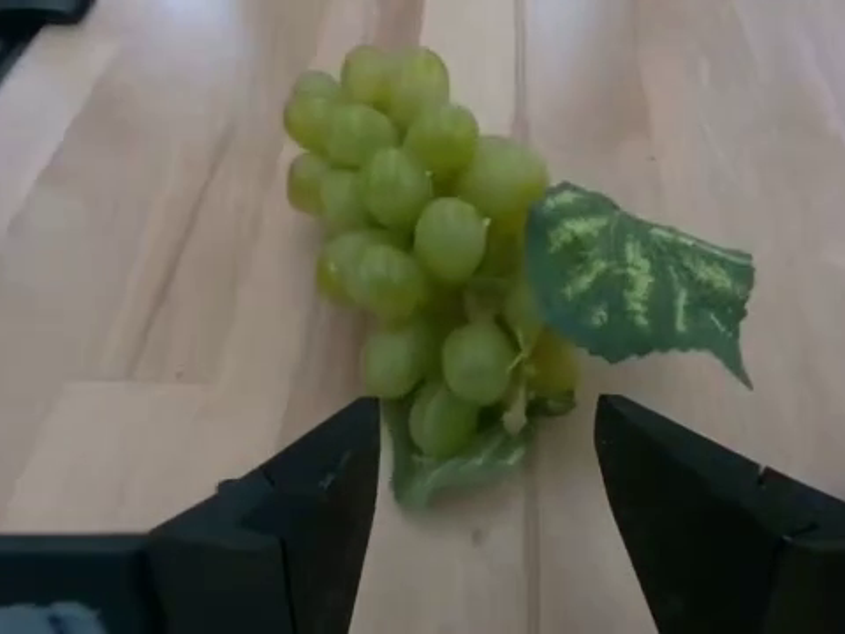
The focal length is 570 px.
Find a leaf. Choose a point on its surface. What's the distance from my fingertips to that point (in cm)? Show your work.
Where the fingertips would meet: at (487, 416), depth ~ 10.9 cm
Leaf: at (643, 289), depth ~ 11.0 cm
Forward = object depth - fingertip depth = 11.0 - 10.9 = 0.1 cm
Right of the fingertips ~ 3.0 cm
Down from the fingertips ~ -2.4 cm
Total distance = sqrt(forward**2 + right**2 + down**2) = sqrt(0.1**2 + 3.0**2 + (-2.4)**2) = 3.8 cm
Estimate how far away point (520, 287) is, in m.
0.13
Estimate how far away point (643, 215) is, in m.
0.19
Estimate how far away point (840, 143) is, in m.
0.20
